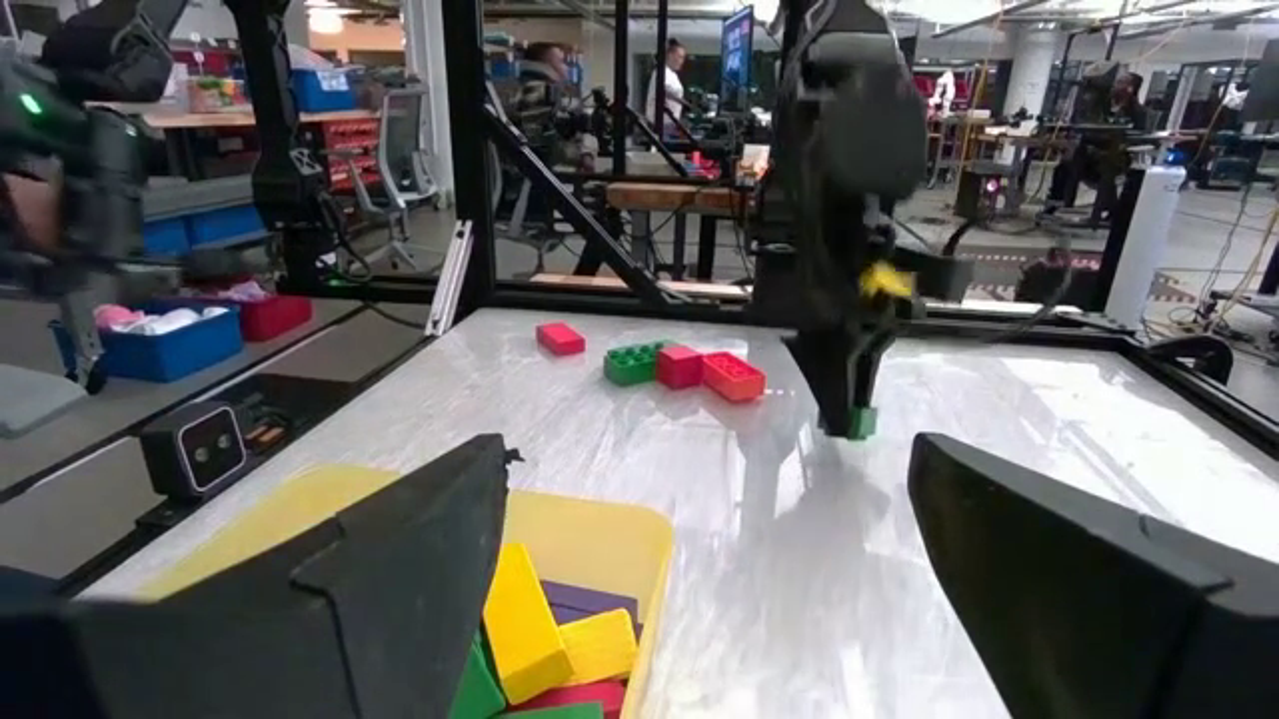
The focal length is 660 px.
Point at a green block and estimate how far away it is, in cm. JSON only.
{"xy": [628, 360], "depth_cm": 60.5}
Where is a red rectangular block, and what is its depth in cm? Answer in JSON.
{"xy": [734, 378], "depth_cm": 56.6}
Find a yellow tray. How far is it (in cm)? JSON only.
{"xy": [596, 542], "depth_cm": 29.9}
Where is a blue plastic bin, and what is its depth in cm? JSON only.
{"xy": [152, 358], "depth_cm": 243.7}
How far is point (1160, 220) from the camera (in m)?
2.39
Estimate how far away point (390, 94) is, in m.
3.52
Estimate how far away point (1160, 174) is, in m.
2.33
